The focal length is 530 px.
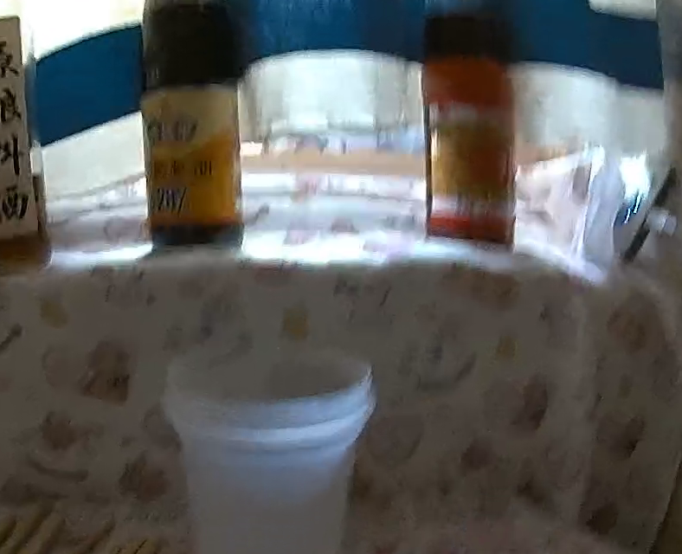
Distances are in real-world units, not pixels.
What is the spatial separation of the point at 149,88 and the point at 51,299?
5.45 inches

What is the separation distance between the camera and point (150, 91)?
0.959ft

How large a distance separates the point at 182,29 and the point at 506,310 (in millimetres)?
250

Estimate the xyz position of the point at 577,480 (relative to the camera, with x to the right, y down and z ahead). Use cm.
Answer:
(16.5, 12.1, 31.4)

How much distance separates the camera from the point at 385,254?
30.0 centimetres

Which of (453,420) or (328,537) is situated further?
(453,420)

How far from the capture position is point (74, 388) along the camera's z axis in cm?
26.6

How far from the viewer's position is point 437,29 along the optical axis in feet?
1.085

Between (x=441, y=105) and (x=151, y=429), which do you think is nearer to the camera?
(x=151, y=429)

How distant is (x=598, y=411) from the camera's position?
322 mm

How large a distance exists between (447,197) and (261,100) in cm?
13.3

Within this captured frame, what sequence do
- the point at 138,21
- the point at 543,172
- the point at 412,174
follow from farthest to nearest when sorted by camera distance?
the point at 412,174 > the point at 543,172 > the point at 138,21

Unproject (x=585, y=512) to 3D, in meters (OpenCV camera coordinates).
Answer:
(0.186, 0.152, 0.329)

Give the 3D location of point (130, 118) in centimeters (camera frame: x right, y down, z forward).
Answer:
(-12.9, -11.0, 32.0)

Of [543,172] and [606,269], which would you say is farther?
[543,172]

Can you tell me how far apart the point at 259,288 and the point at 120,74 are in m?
0.172

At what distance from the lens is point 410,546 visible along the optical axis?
26.6 cm

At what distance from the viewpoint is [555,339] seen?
0.317 metres

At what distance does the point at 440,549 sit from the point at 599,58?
33.1 cm

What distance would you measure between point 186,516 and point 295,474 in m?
0.117

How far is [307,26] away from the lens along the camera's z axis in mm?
265

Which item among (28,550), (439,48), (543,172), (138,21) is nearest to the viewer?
(28,550)

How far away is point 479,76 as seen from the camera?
332mm
